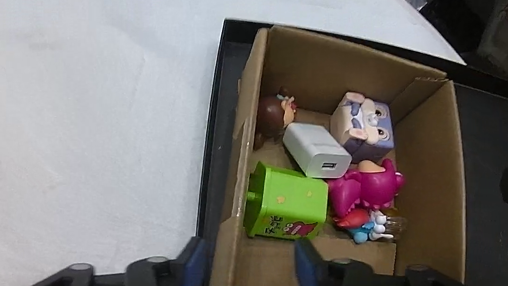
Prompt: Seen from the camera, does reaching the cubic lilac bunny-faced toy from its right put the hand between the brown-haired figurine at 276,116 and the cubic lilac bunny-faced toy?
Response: no

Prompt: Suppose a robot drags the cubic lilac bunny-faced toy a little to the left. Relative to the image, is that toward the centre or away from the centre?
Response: toward the centre

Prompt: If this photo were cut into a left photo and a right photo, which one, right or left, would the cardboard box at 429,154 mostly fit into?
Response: right

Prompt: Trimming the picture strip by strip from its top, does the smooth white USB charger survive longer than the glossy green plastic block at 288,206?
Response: no

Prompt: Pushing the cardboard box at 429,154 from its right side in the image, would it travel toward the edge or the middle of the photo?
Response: the middle

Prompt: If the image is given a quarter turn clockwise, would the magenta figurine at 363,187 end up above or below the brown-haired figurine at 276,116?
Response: below

